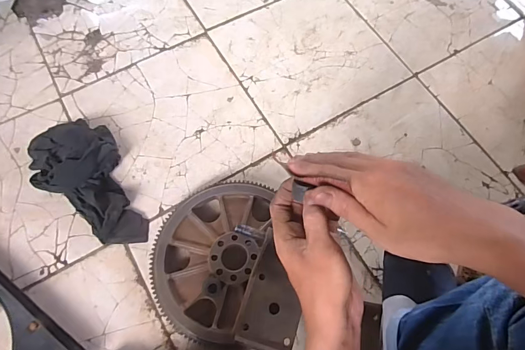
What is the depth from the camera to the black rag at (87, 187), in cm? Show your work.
Edge pixels: (58, 124), (107, 244)
True size parallel to the image plane ≈ 28.2 cm
Apparent size = √((107 - 58)² + (244 - 124)²) = 130 px
Focal length ≈ 360 px
Depth = focal length × true size / apparent size = 360 × 28.2 / 130 = 78.1 cm
